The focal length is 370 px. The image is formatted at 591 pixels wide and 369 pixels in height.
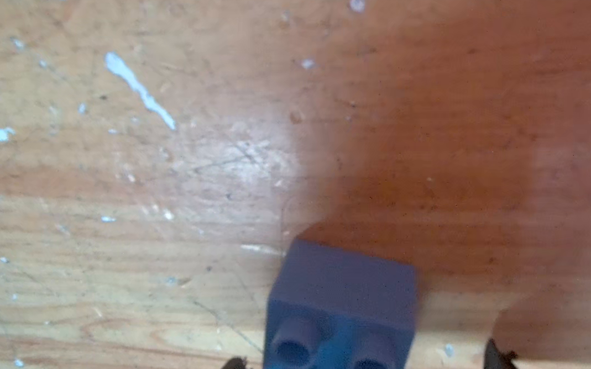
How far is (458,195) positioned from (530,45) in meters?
0.03

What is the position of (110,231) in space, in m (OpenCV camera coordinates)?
(-0.047, 0.011, 0.111)

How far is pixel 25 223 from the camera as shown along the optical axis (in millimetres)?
118

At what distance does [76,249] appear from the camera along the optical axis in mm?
118

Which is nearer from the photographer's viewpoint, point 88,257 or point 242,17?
point 242,17

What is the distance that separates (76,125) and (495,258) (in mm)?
103

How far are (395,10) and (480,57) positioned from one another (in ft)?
0.06

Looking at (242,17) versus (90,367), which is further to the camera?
(90,367)

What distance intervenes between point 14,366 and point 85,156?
0.09 metres

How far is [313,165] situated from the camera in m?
0.08

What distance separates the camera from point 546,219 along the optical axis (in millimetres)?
74

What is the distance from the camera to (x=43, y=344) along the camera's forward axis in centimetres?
14.3

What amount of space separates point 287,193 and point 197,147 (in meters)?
0.02

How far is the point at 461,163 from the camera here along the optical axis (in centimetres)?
7.4

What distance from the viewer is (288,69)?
3.01 inches

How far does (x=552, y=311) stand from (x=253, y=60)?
0.09 m

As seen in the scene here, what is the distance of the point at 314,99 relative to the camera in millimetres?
77

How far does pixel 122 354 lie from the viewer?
0.13 meters

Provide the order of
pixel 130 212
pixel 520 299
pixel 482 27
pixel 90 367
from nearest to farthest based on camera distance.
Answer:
pixel 482 27, pixel 520 299, pixel 130 212, pixel 90 367

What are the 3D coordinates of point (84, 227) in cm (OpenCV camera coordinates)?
(-5.4, 1.0, 11.3)

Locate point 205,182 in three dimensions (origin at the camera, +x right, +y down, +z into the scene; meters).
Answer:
(-0.020, -0.001, 0.095)

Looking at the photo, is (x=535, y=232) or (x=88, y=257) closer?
(x=535, y=232)

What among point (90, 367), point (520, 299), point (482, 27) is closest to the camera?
point (482, 27)
